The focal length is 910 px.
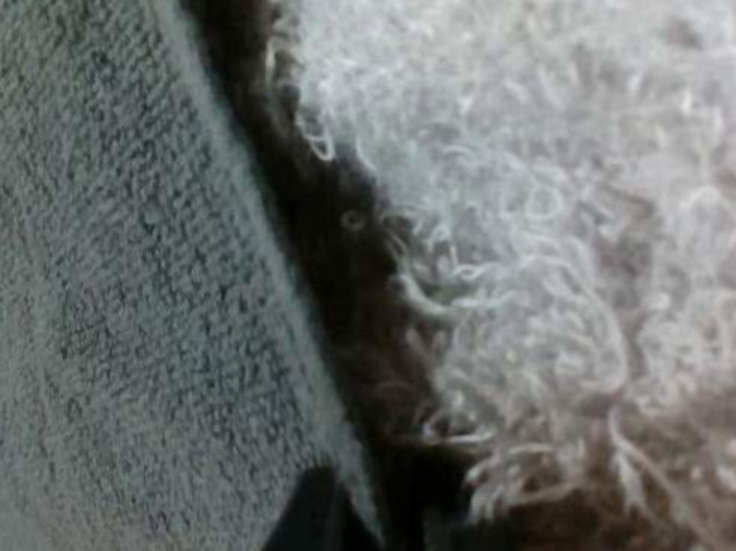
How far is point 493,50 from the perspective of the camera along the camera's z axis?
0.295 feet

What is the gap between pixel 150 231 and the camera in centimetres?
14.1

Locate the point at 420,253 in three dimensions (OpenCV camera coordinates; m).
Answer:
(0.006, -0.003, 0.106)

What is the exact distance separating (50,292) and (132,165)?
0.047m

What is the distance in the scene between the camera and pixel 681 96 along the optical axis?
78 mm

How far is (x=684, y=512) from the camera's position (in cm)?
8.7

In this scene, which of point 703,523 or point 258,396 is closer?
point 703,523

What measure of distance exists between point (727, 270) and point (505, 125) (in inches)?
0.99

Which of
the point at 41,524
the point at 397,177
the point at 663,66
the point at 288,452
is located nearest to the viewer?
the point at 663,66

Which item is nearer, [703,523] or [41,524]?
[703,523]

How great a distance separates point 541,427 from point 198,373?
2.54 inches

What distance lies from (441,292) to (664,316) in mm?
28

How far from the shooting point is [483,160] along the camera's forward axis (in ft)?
0.316

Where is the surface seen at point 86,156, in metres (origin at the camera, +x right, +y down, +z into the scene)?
(-0.046, -0.019, 0.149)

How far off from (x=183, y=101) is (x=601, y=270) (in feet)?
0.212

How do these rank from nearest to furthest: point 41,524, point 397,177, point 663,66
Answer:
point 663,66 < point 397,177 < point 41,524

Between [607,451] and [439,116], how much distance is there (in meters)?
0.038

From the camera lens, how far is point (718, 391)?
0.085 meters

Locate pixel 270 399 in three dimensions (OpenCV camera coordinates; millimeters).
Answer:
(-14, 18, 130)

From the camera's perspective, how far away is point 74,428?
7.33 inches

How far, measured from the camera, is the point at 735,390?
86 millimetres

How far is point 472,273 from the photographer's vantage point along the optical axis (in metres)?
0.102
